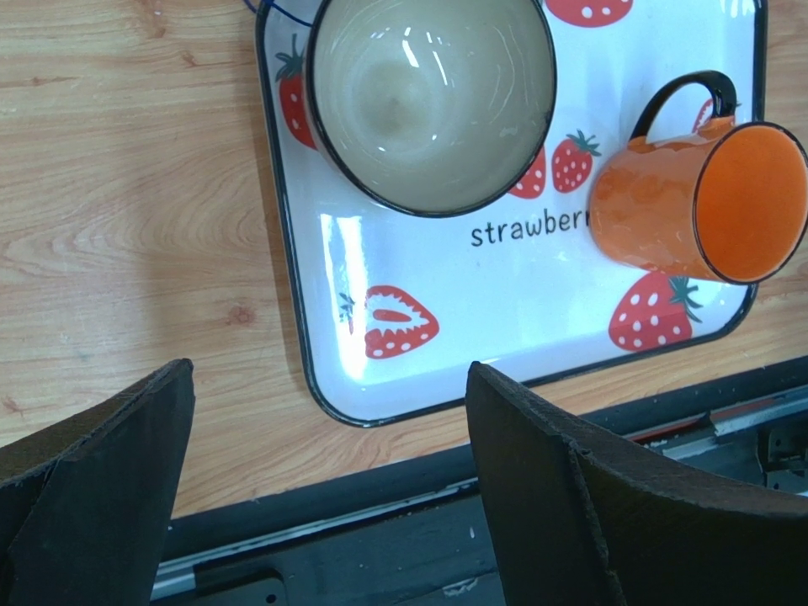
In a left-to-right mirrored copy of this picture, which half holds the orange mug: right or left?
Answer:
left
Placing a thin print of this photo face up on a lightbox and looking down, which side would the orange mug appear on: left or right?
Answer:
right
